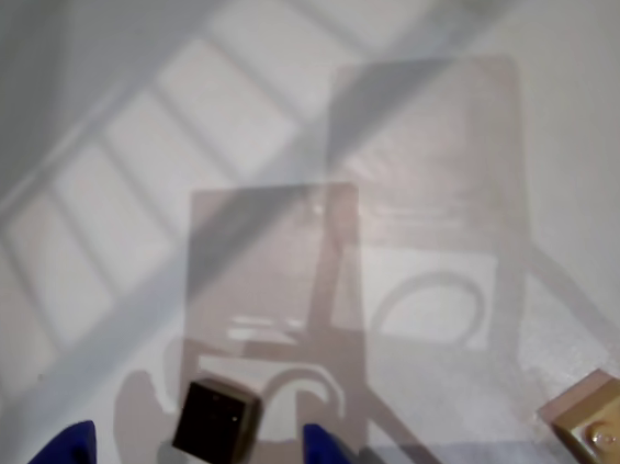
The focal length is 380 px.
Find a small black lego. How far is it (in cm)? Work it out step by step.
Pixel: (216, 421)
Opposite edges: (181, 413), (255, 435)
Span in pixels = sqrt((255 - 181)**2 + (435 - 413)**2) = 77 px
Actual span ~ 2.0 cm
Distance = focal length * actual span / span in pixels = 380 * 2.0 / 77 = 9.9 cm
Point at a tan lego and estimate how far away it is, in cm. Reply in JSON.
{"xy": [598, 426], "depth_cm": 7.0}
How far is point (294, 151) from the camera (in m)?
0.108
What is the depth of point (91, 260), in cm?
12.6
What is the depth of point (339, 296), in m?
0.097
